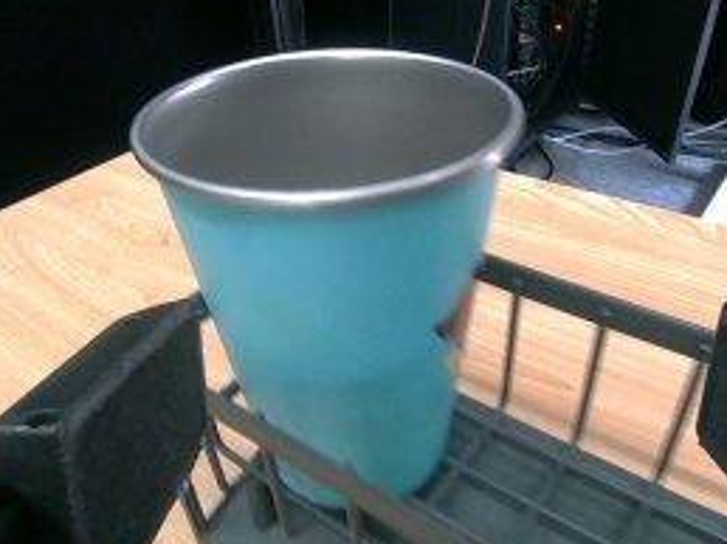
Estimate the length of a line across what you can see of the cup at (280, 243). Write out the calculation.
Physical size ≈ 6.7 cm
Opposite edges: (173, 218), (472, 289)
Apparent size = √((472 − 173)² + (289 − 218)²) = 307 px
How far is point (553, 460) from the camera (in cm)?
20.0
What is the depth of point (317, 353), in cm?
13.5
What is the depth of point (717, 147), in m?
1.823
